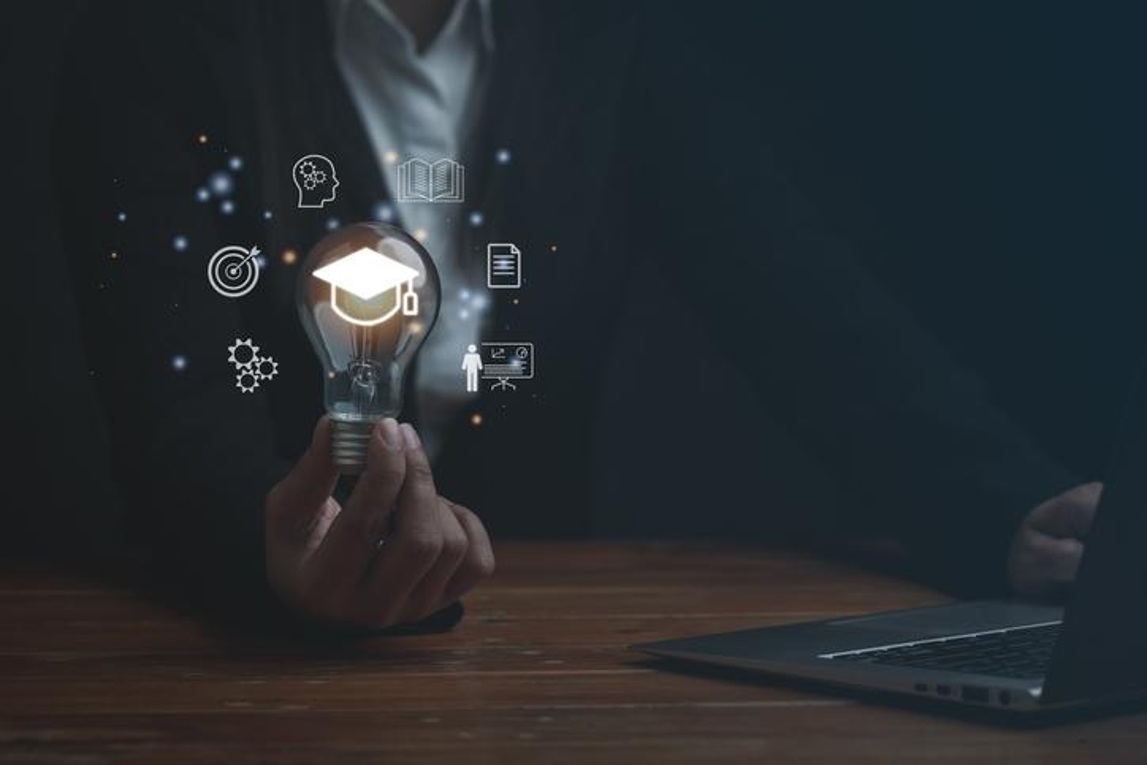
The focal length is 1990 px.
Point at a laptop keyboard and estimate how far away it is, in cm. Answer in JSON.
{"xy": [971, 651], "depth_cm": 79.0}
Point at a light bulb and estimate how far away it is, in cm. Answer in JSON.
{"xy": [366, 325], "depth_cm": 92.3}
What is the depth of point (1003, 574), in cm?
106.3
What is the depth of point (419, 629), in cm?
89.7
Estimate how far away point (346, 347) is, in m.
0.93
